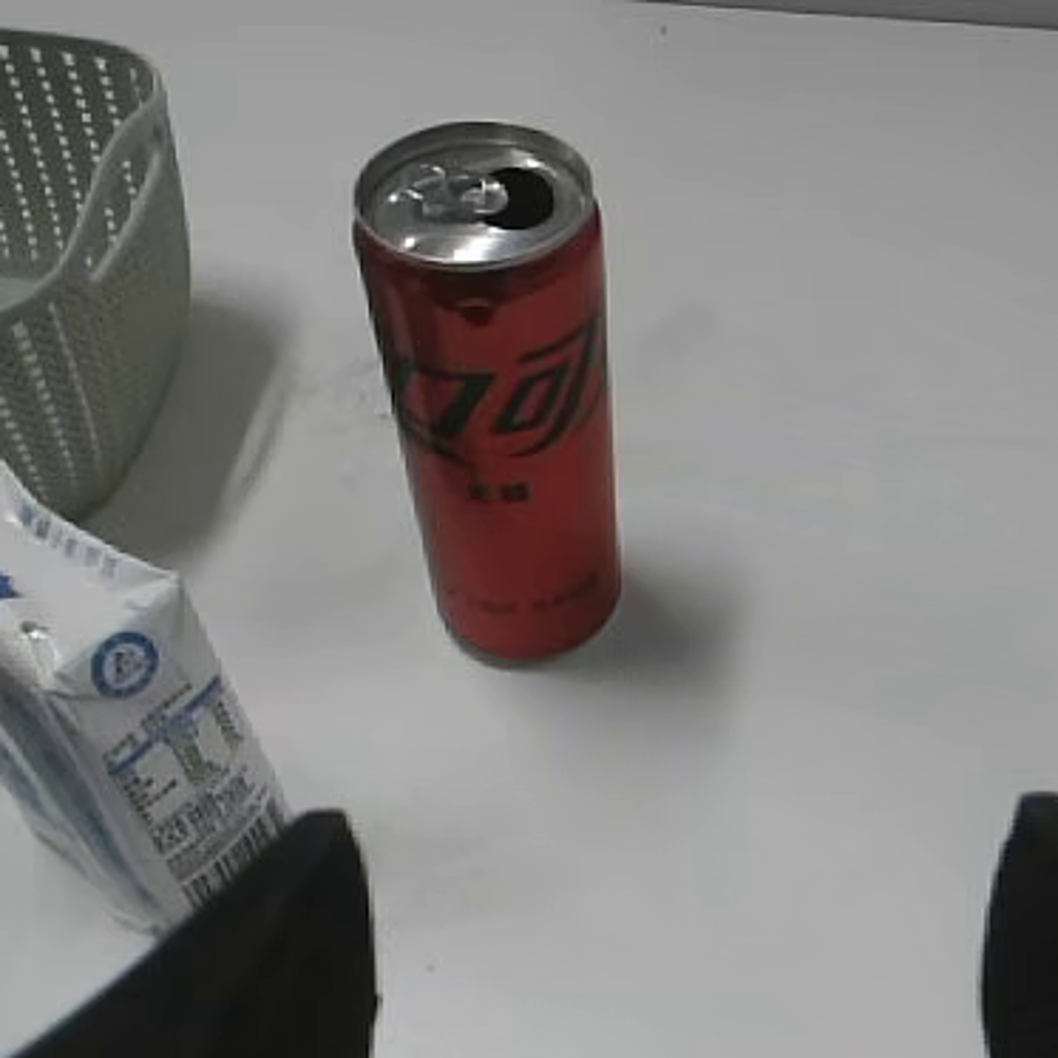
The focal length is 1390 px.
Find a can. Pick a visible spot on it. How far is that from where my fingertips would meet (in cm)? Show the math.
Where the fingertips would meet: at (685, 921), depth ≈ 12.1 cm
Can: at (480, 225), depth ≈ 29.4 cm
Forward = object depth - fingertip depth = 29.4 - 12.1 = 17.3 cm
Right of the fingertips ≈ -4.5 cm
Down from the fingertips ≈ -11.1 cm
Straight-line distance = √(forward² + right² + down²) = √(17.3² + (-4.5)² + (-11.1)²) = 21.0 cm
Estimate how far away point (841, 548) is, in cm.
42.4
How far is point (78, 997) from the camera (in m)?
0.34
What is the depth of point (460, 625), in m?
0.39
